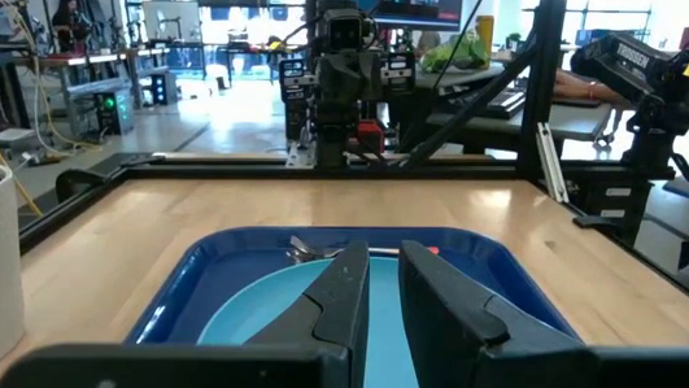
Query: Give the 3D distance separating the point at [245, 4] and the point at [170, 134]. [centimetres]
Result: 182.1 cm.
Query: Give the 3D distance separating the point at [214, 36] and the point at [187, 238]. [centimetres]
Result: 509.9 cm.
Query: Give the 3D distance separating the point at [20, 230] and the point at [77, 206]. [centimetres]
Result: 9.7 cm.
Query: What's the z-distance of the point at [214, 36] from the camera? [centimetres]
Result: 503.0 cm.
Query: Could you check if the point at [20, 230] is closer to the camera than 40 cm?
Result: No.
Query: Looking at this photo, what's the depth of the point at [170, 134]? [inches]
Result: 170.7 in.
